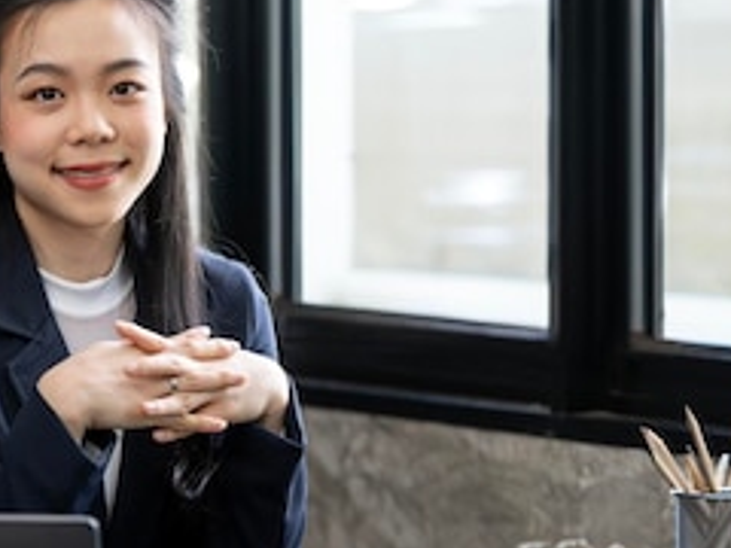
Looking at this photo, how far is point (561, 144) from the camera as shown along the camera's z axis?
324 cm

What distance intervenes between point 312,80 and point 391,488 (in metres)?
0.65

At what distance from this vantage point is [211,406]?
2238 mm

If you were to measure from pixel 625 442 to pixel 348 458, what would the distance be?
1.79ft

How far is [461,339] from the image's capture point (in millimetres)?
3437

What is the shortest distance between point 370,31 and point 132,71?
52.3 inches

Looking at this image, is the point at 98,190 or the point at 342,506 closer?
the point at 98,190

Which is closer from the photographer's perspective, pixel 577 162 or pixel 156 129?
pixel 156 129

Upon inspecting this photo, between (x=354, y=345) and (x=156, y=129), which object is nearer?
(x=156, y=129)

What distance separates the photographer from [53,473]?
2200 mm

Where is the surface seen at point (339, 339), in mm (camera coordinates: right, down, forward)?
(-34, 86, 3665)

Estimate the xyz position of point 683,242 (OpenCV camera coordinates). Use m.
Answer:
(0.36, -0.04, 3.18)

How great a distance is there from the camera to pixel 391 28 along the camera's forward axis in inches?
144

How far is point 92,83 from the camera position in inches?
94.3

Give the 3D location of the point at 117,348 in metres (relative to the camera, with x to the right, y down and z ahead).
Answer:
(-0.20, 0.06, 2.22)

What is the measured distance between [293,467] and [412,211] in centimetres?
135

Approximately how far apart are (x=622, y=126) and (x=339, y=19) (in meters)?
0.67

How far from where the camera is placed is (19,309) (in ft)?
7.82

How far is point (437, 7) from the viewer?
357cm

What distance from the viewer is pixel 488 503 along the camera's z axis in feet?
10.8

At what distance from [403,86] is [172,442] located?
4.49 ft
